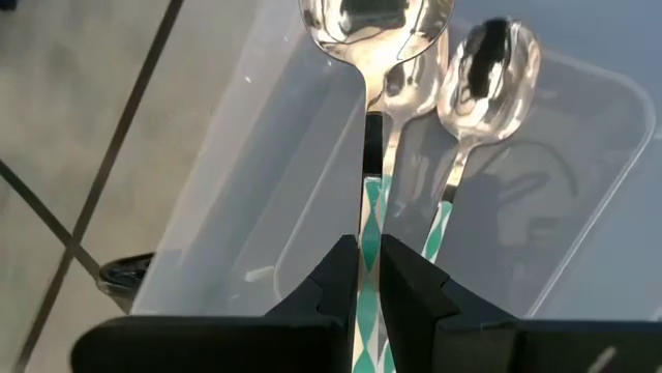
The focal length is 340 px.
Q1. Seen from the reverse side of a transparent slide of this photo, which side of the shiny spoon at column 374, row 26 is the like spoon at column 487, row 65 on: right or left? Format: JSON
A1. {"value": "left"}

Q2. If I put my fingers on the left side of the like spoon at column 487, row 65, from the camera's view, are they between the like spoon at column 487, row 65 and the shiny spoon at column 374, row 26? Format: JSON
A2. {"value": "yes"}

